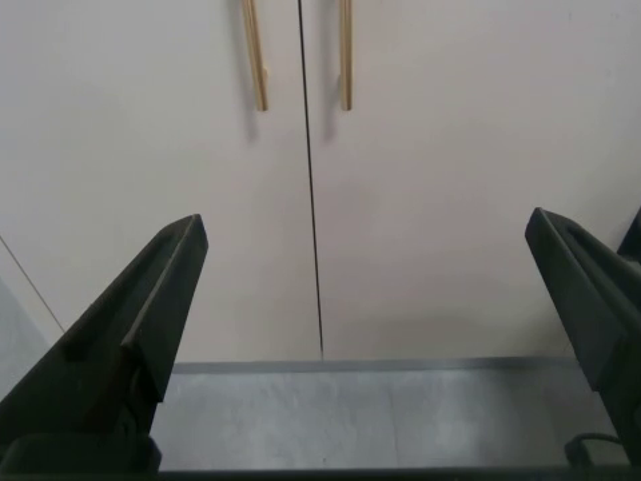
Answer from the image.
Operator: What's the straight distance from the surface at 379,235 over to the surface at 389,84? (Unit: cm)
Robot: 19.6
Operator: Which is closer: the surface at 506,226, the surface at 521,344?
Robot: surface at 506,226
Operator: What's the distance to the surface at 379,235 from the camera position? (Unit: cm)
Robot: 54.9
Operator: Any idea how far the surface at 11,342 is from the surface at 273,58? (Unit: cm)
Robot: 52.8
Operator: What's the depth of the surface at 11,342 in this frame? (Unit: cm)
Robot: 59.7
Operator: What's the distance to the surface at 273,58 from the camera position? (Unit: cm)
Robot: 40.3
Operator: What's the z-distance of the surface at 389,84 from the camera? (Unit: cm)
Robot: 42.0
